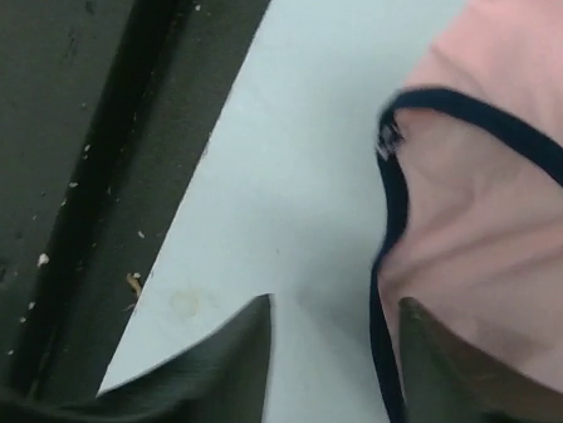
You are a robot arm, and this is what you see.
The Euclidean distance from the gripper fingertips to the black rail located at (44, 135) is 11.2 cm.
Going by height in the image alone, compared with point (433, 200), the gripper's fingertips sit lower.
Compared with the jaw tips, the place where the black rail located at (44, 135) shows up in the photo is higher.
